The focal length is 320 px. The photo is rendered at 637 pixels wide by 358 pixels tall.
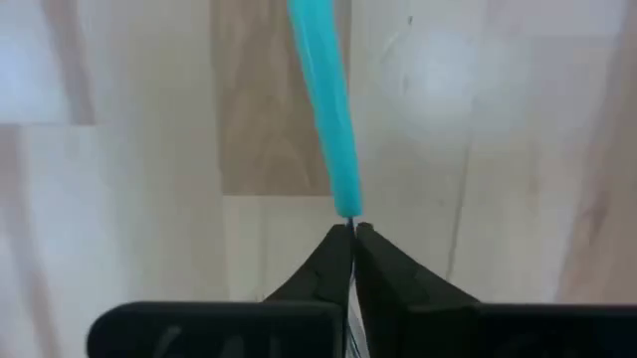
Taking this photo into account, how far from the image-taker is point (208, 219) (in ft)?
0.403

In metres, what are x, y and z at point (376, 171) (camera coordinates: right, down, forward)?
(0.021, -0.003, 0.117)

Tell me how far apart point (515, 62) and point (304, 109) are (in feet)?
0.237

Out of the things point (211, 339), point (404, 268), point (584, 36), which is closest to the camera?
point (211, 339)

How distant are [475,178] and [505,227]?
0.024 meters

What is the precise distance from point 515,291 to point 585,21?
100 millimetres

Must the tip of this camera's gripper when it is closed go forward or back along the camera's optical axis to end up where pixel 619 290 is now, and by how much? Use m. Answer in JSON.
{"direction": "forward", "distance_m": 0.020}

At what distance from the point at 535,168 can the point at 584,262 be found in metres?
0.046

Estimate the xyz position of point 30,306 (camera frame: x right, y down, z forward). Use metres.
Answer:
(-0.121, 0.053, 0.134)

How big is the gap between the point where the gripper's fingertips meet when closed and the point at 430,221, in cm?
3.4

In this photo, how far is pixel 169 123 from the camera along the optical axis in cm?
11.3

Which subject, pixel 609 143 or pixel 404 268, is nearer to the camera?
pixel 404 268

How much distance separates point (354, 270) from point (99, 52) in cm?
11.0

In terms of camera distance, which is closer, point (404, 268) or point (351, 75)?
point (404, 268)

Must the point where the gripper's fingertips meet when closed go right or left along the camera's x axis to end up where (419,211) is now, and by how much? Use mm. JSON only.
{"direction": "right", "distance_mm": 27}

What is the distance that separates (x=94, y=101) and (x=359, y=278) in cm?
10.7

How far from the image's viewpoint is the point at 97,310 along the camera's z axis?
134 millimetres

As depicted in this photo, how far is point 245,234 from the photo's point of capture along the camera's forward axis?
0.124 metres

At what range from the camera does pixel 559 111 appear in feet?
0.364

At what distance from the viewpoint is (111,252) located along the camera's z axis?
0.127m

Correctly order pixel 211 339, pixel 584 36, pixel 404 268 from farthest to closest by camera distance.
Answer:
pixel 584 36 > pixel 404 268 > pixel 211 339

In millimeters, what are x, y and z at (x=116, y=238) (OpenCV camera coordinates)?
(-79, 22, 125)

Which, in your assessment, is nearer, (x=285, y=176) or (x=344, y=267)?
(x=344, y=267)

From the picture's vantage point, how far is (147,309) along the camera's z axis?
35 mm

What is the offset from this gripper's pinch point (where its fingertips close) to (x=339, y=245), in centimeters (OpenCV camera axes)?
(-0.5, -0.1, -2.1)

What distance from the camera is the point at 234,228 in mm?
124

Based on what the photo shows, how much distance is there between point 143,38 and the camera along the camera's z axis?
106mm
